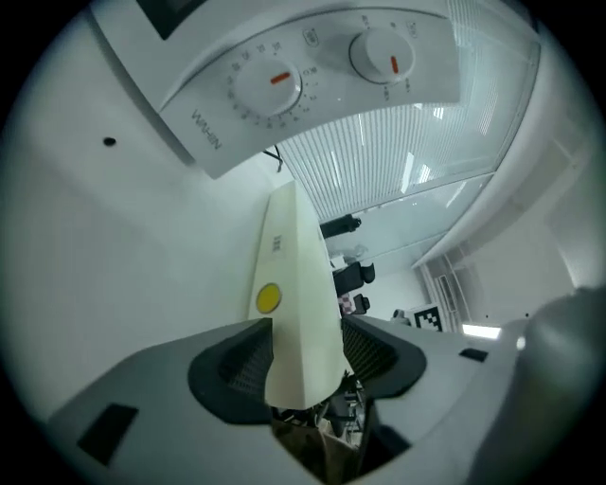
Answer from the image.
1. How far is the point at x=389, y=296 from me, looking through this camera? I need it in feet. Round it. Leave out the unit.
11
2. How much distance lies between the point at x=374, y=255 and the point at x=198, y=126, point to point? I need it in feet. Round it. Leave out the unit.
6
3. Which is farther out, the point at x=322, y=119 or the point at x=401, y=253?
point at x=401, y=253
4. Identify whichever of the point at x=189, y=280 and the point at x=435, y=251 lies farther from the camera.
point at x=435, y=251
5. Estimate the camera's range to the point at x=374, y=255. I need it in feet. Round it. Leave out the unit.
5
6. Report the point-to-point distance between the point at x=401, y=253 and the point at x=189, y=280. I need it in feet. Round it. Leave out the unit.
8
7. How far is the point at x=389, y=296 located from the point at x=435, y=251? I need it in feet. Round it. Leave out the unit.
5
